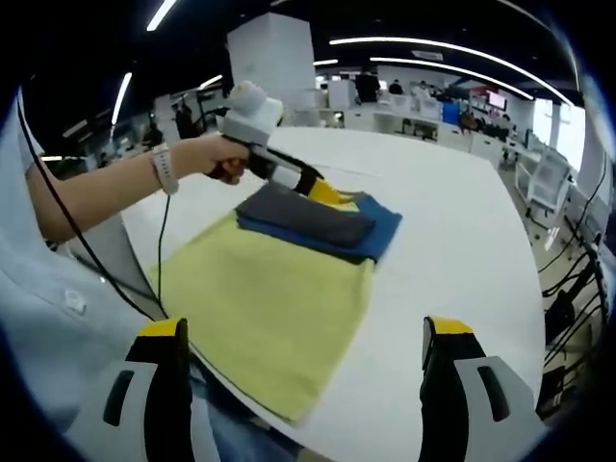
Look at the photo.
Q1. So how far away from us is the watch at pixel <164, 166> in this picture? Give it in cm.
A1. 19

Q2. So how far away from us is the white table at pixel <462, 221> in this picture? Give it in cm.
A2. 35

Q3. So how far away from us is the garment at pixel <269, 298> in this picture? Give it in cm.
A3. 27

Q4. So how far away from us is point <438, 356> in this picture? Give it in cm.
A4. 6

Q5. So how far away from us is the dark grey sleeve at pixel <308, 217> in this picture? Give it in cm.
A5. 41

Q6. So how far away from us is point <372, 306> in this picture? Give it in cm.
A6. 24

